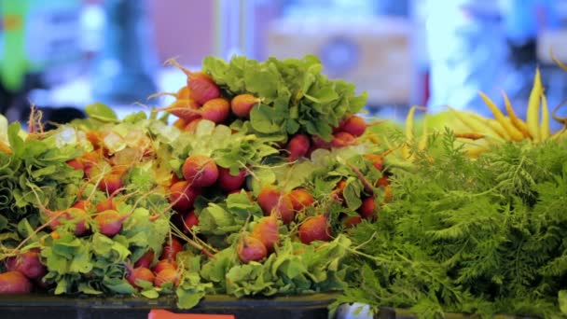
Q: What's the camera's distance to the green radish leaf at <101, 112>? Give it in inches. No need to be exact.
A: 73
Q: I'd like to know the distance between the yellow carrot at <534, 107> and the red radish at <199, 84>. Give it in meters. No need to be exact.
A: 0.73
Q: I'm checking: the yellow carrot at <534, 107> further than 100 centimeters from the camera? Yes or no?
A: Yes
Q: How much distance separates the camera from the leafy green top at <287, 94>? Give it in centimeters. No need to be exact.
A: 168
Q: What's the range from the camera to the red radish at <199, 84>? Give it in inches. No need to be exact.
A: 69
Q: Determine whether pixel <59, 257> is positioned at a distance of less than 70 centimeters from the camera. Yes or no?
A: No
